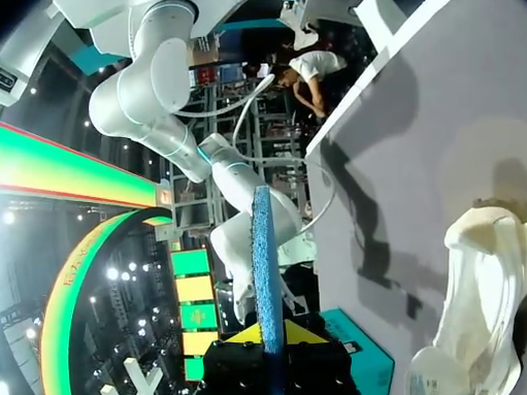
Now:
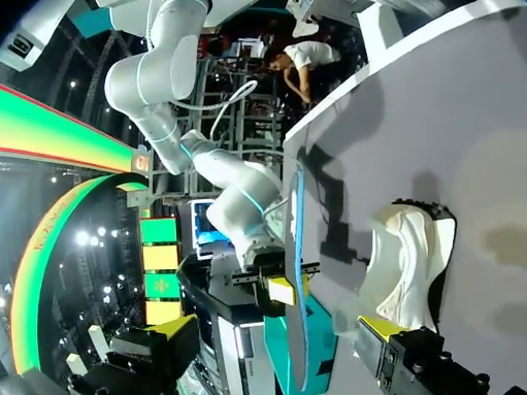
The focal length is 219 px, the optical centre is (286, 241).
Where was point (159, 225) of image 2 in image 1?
[190, 256]
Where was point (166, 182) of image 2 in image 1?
[190, 213]
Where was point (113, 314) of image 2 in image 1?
[150, 346]
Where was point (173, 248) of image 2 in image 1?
[207, 278]
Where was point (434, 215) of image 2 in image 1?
[521, 215]
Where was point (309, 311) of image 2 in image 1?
[358, 348]
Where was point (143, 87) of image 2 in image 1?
[125, 100]
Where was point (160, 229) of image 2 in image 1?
[191, 260]
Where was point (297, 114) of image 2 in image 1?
[314, 129]
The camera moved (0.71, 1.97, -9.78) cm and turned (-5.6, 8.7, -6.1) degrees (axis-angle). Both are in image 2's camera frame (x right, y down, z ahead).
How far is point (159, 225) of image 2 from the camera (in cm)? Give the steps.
In image 1: (190, 256)
Lens distortion: too large to triangulate
Estimated depth ≈ 578.4 cm
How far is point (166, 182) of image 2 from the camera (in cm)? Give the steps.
In image 1: (190, 213)
Lens distortion: too large to triangulate
Estimated depth ≈ 200.3 cm
